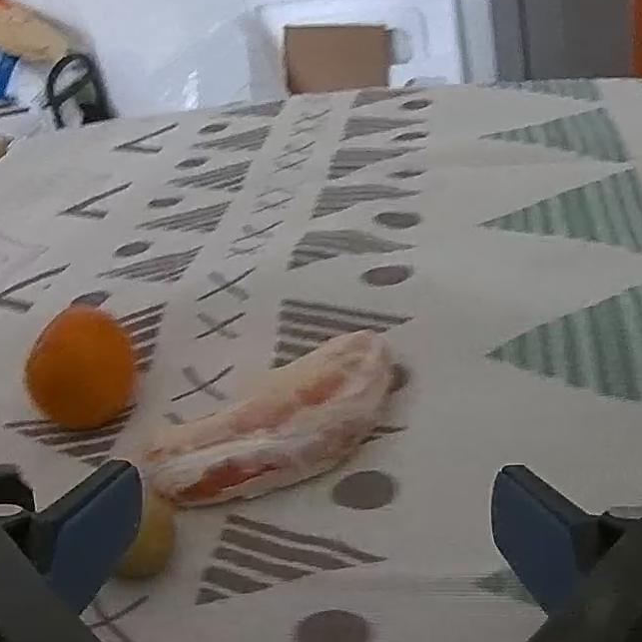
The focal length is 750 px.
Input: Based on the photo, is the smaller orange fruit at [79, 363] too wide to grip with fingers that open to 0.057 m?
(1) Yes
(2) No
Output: (2) No
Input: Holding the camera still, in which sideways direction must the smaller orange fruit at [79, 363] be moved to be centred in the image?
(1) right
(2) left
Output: (1) right
